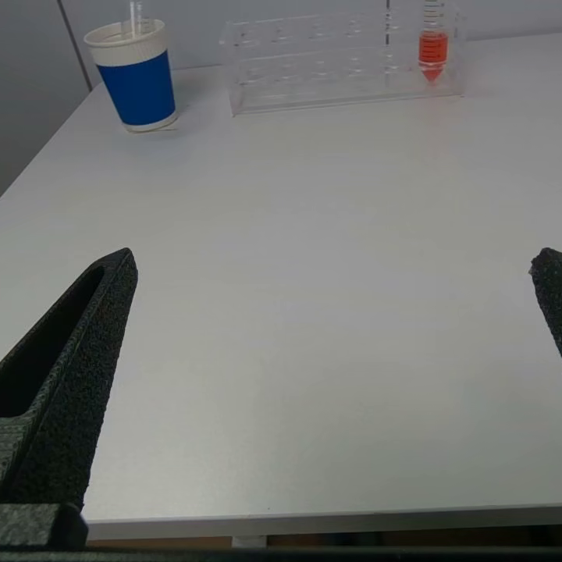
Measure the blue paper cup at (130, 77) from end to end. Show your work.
Physical size ≈ 9.5 cm
Edges: (124, 35), (138, 132)
Size in the image = sqrt((138 - 124)^2 + (132 - 35)^2) = 98 px
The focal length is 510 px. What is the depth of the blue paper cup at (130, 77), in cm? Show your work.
Depth = focal length * physical size / size in the image = 510 * 9.5 / 98 = 49.4 cm
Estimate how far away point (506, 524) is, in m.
0.205
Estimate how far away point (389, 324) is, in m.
0.286
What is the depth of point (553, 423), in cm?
22.8
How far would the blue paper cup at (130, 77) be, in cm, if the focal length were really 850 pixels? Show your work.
Depth = focal length * physical size / size in the image = 850 * 9.5 / 98 = 82.4 cm
